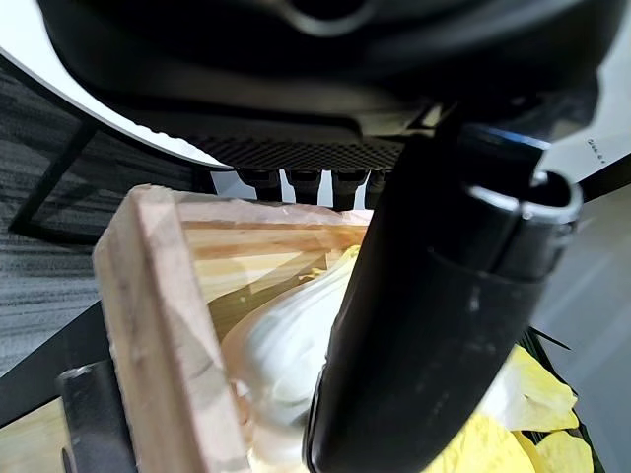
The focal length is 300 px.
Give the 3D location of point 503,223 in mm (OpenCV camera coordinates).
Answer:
(23, -3, 40)

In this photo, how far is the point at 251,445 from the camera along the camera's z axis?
11.9cm

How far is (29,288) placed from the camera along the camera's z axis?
1.968 feet

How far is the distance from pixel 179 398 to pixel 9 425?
28.9 cm

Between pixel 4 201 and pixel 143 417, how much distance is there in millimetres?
804

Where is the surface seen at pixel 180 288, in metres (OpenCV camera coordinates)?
(-0.060, 0.016, 0.121)

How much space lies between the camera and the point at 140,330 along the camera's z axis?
12.1cm

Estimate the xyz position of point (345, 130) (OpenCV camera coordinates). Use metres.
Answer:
(0.003, -0.021, 0.054)

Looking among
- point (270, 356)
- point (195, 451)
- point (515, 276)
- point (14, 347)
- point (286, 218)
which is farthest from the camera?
point (14, 347)

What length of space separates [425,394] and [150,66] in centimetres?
6.8

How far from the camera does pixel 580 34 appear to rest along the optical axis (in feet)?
0.12

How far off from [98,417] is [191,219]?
0.10m

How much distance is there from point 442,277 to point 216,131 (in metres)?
0.05

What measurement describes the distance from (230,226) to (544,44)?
139mm

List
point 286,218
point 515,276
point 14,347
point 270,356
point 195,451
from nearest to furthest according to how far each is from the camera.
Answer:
point 515,276 → point 195,451 → point 270,356 → point 286,218 → point 14,347

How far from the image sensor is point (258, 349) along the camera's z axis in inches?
4.85

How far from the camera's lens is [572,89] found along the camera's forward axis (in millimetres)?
41

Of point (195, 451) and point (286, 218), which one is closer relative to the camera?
point (195, 451)

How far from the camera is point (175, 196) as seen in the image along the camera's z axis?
131mm

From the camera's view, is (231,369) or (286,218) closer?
(231,369)

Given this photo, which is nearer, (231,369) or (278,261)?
(231,369)

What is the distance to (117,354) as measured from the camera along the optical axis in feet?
0.44

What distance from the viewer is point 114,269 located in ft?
0.43
